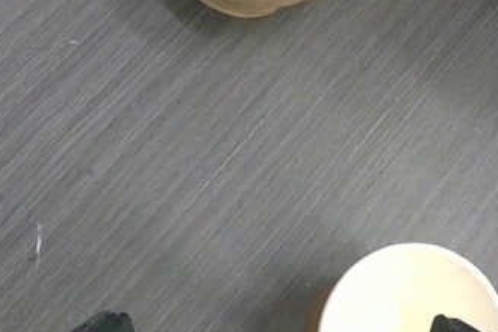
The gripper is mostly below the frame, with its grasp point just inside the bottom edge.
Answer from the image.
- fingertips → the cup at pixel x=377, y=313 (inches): 7.8
